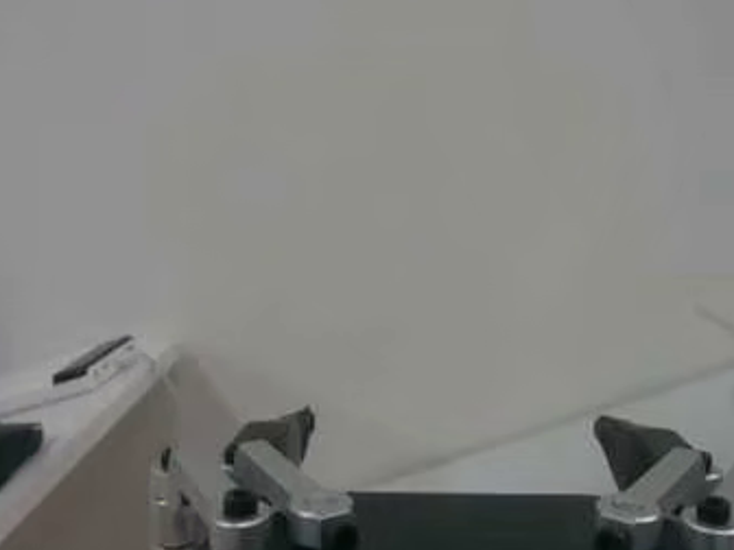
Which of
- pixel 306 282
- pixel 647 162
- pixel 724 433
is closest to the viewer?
pixel 724 433

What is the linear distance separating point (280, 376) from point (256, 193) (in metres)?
0.180

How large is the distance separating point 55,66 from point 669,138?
561 millimetres

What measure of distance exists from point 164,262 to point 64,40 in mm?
219

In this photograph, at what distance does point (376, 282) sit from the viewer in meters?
0.684

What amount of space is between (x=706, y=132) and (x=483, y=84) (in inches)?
8.15

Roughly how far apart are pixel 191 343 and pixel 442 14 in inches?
15.35

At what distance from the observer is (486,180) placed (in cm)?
65.2

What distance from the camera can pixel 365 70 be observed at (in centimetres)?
64.1

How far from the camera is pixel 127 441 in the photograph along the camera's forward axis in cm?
74.7

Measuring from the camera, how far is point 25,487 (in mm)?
470

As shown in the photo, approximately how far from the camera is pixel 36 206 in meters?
0.700

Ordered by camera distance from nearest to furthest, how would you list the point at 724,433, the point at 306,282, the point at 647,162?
the point at 724,433, the point at 647,162, the point at 306,282

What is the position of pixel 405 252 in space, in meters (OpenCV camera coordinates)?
(0.037, -0.022, 0.675)

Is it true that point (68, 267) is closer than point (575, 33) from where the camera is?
No

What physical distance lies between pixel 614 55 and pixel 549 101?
0.070 m

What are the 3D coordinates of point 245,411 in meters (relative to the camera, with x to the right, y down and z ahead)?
(-0.118, 0.134, 0.727)

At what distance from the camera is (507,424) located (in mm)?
702

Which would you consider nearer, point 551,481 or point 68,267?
point 551,481

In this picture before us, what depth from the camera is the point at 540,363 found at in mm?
686

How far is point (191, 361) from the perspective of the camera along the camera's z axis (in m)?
0.721

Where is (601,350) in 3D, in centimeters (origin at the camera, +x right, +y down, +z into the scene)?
(22.6, 7.2, 67.7)

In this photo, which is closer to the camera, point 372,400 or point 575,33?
point 575,33
